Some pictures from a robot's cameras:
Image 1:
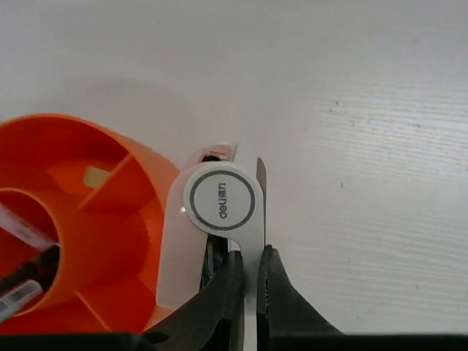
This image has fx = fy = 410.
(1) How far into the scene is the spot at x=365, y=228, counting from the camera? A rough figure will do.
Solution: 28 cm
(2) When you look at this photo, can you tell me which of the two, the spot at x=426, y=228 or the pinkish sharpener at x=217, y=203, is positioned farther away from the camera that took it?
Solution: The spot at x=426, y=228
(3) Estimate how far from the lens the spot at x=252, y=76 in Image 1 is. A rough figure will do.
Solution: 31 cm
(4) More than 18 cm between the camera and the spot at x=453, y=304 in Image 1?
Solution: Yes
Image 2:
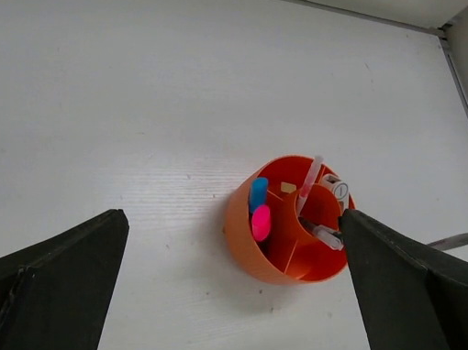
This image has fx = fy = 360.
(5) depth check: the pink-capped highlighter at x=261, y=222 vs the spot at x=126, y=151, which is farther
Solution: The spot at x=126, y=151
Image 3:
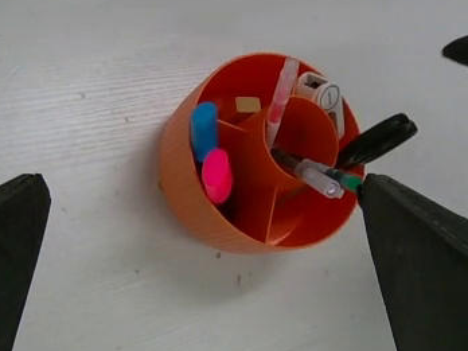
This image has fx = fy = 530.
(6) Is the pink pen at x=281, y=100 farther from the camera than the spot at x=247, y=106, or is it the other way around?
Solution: The spot at x=247, y=106
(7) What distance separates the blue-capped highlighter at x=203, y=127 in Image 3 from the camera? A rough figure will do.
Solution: 34 cm
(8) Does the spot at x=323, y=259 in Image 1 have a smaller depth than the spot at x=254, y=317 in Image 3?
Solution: Yes
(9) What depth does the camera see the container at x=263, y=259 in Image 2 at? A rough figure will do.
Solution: 37 cm
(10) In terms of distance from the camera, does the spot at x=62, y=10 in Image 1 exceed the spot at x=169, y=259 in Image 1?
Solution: Yes
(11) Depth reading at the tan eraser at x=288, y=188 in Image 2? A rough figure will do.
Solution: 42 cm
